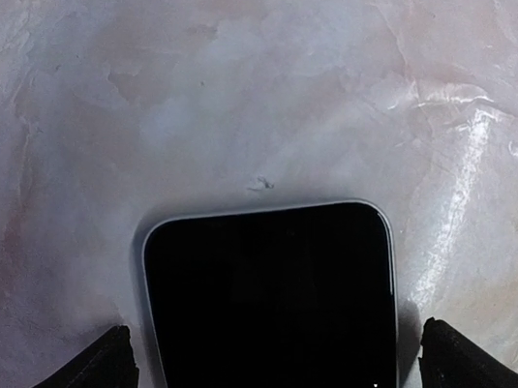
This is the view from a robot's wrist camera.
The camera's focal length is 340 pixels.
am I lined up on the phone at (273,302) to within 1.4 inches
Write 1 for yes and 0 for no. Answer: 1
